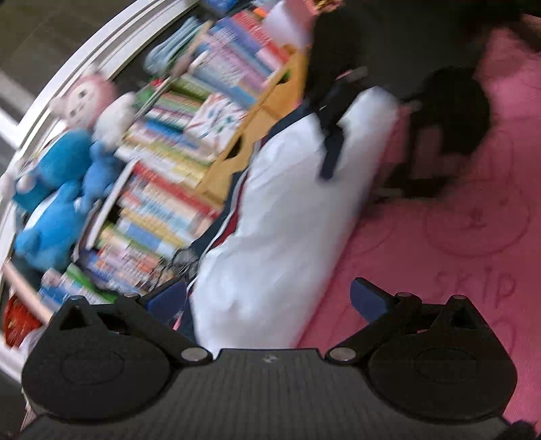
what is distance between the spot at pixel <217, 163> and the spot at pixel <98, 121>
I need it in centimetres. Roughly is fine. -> It's about 32 centimetres.
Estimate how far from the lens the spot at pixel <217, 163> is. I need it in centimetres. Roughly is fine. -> About 50 centimetres from the camera.
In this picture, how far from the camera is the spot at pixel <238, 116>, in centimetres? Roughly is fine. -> I'd estimate 51 centimetres.
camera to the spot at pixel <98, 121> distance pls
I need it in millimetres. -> Looks like 458 millimetres.
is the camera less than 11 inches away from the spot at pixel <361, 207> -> yep
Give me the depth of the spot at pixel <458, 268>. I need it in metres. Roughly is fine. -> 0.10 metres.
